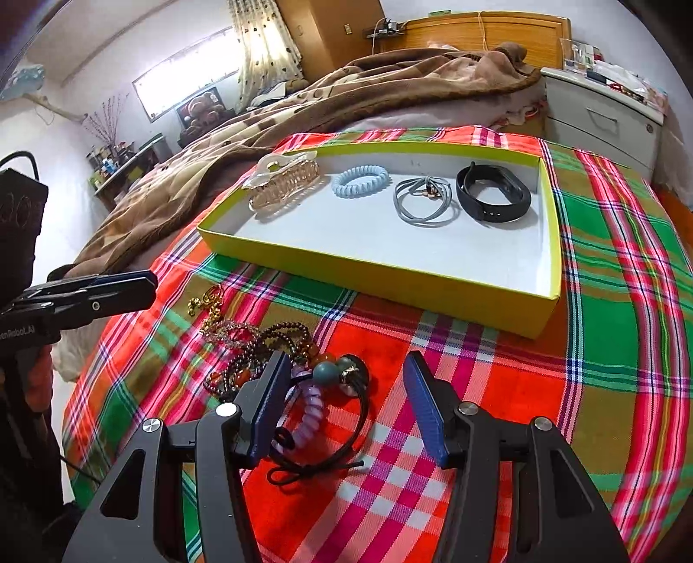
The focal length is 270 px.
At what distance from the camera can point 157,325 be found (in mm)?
200

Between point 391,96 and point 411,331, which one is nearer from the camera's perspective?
point 411,331

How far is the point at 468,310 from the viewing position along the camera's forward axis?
0.12 m

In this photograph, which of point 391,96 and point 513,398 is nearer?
point 513,398

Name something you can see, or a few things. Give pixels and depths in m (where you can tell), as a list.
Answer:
- purple spiral tie (310, 411)
- yellow-green tray (390, 282): 0.132 m
- black beaded hair tie (346, 376)

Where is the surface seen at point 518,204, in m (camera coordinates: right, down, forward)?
(0.120, -0.059, 0.149)

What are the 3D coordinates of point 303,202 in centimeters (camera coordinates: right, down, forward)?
(-4.0, -8.6, 24.7)

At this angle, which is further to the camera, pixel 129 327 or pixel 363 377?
pixel 129 327

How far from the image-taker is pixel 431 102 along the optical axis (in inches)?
18.20

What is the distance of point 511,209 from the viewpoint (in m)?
0.15

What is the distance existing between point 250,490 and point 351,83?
1178 mm

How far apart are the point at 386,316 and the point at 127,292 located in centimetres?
15.0

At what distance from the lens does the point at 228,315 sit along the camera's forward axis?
7.21 inches

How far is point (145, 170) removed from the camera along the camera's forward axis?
1.74 m

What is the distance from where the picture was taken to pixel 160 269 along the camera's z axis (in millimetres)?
260

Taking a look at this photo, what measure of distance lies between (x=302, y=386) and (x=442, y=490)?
0.270 feet

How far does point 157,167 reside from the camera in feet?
4.36

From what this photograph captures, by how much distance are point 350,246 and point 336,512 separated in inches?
6.43
